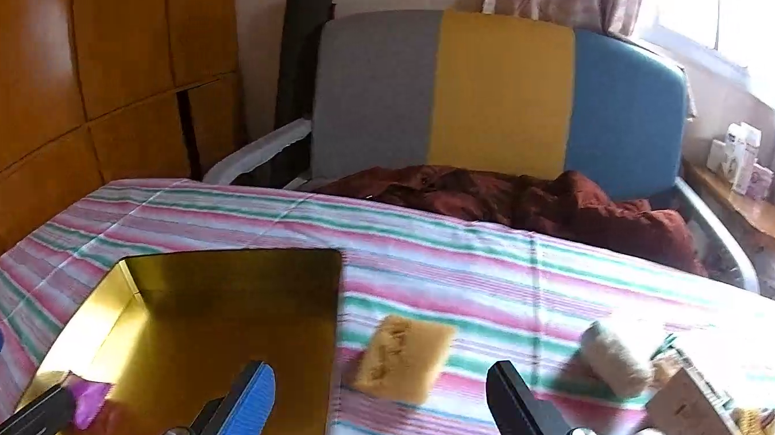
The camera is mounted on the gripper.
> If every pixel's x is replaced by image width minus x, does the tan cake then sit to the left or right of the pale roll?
Right
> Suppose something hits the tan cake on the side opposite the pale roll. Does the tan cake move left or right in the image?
Right
